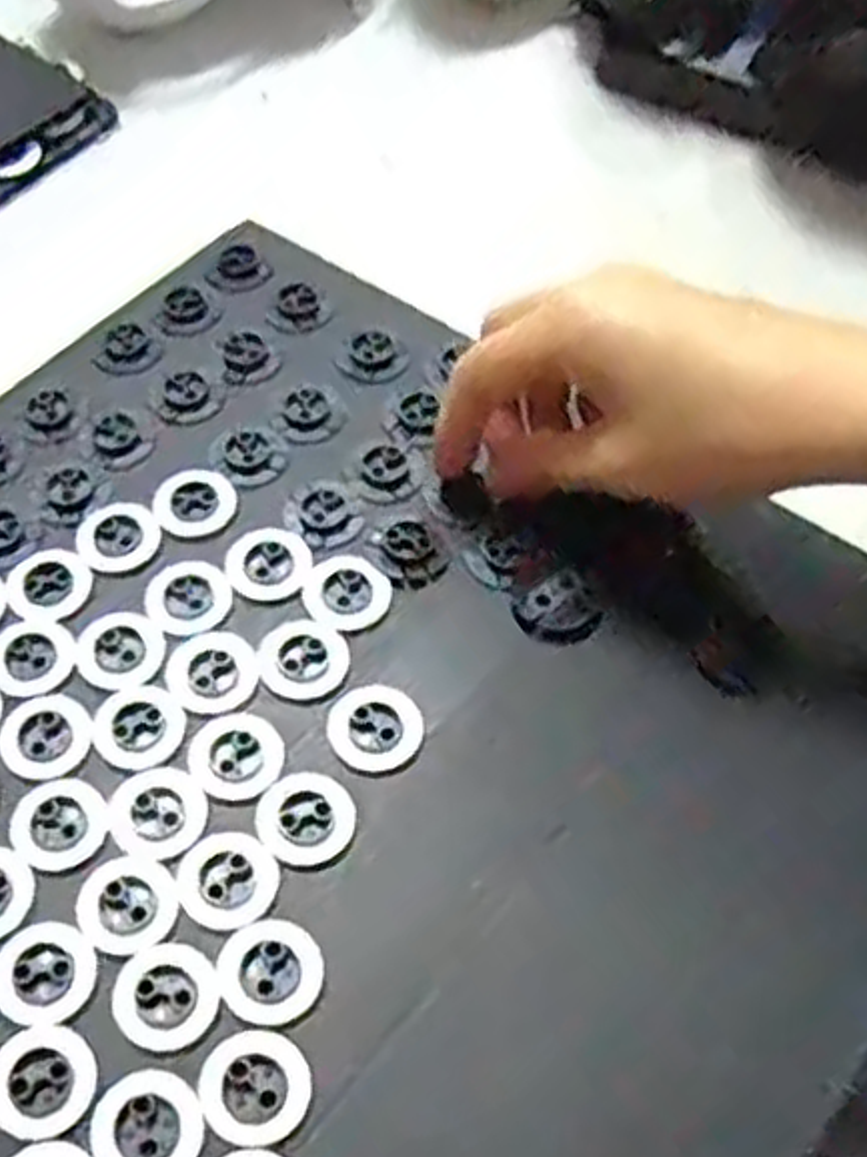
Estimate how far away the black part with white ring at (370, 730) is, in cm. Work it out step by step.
Opposite edges: (326, 730), (425, 730)
Real size ~ 3.0 cm
Apparent size = 425 - 326 = 99 px
Focal length ~ 1230 px
Depth = focal length * real size / apparent size = 1230 * 3.0 / 99 = 37.3 cm
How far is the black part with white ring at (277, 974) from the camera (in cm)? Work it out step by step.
Opposite edges: (270, 919), (270, 1029)
Real size ~ 3.0 cm
Apparent size = 1029 - 919 = 110 px
Depth = focal length * real size / apparent size = 1230 * 3.0 / 110 = 33.5 cm
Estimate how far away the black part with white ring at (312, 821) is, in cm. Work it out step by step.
Opposite edges: (254, 821), (357, 821)
Real size ~ 3.0 cm
Apparent size = 357 - 254 = 103 px
Depth = focal length * real size / apparent size = 1230 * 3.0 / 103 = 35.8 cm
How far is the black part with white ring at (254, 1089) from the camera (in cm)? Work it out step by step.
Opposite edges: (254, 1030), (254, 1148)
Real size ~ 3.1 cm
Apparent size = 1148 - 1030 = 118 px
Depth = focal length * real size / apparent size = 1230 * 3.1 / 118 = 32.3 cm
